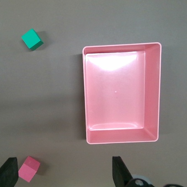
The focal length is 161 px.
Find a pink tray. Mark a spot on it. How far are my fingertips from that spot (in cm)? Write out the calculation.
Where the fingertips would meet: pixel (65, 159), depth: about 16.4 cm
Pink tray: pixel (151, 93), depth: about 55.4 cm
Forward = object depth - fingertip depth = 55.4 - 16.4 = 39.0 cm
Right of the fingertips: about 27.5 cm
Down from the fingertips: about -8.3 cm
Straight-line distance = sqrt(forward^2 + right^2 + down^2) = sqrt(39.0^2 + 27.5^2 + (-8.3)^2) = 48.4 cm
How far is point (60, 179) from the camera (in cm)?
68.6
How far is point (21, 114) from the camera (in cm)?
64.0
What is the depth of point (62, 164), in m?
0.673
